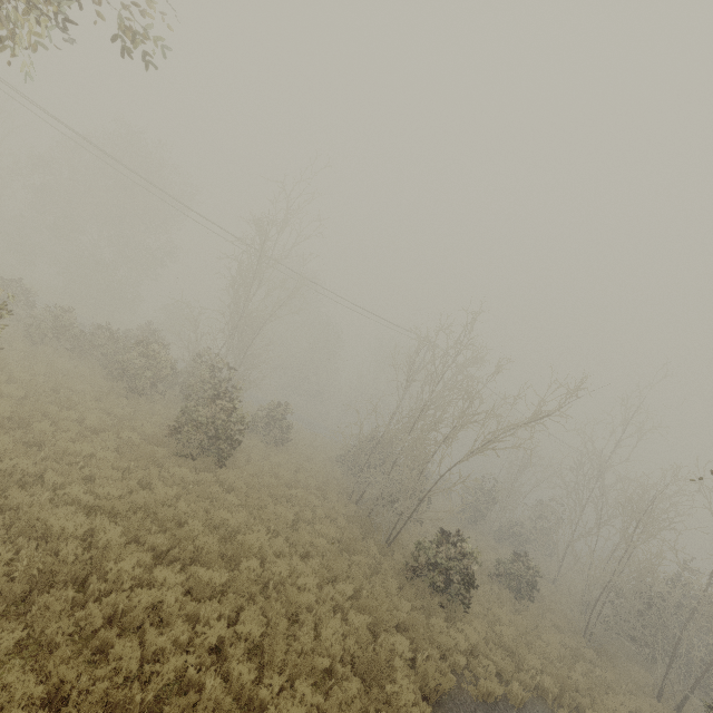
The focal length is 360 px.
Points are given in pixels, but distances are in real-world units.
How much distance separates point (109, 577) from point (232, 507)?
208 inches

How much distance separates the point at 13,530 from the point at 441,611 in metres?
11.6

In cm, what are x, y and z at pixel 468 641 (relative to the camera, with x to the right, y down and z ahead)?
(339, 863, 1080)

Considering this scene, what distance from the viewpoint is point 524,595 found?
17.4 meters

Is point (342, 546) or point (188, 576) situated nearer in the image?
point (188, 576)

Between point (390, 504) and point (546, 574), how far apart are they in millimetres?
12726

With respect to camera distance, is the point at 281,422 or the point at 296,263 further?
the point at 296,263

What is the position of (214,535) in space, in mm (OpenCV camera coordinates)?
(-3959, 4984, 9938)

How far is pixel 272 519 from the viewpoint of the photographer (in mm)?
11711

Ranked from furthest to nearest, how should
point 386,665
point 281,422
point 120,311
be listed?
point 120,311 > point 281,422 > point 386,665

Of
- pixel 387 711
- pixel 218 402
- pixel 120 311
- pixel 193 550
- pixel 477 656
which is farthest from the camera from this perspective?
pixel 120 311

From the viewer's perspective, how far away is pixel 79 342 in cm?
1991

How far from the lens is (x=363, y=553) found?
12969 millimetres

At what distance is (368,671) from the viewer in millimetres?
7707

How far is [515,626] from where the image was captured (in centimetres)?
1345

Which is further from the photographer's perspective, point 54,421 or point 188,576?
point 54,421

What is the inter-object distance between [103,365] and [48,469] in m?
12.2

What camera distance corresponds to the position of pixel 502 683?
401 inches

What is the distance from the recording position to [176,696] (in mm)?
5555

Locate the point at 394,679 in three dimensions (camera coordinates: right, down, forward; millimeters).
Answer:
(818, 6863, 7586)

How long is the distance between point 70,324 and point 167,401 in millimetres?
6273

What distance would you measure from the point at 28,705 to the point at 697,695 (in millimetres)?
25914
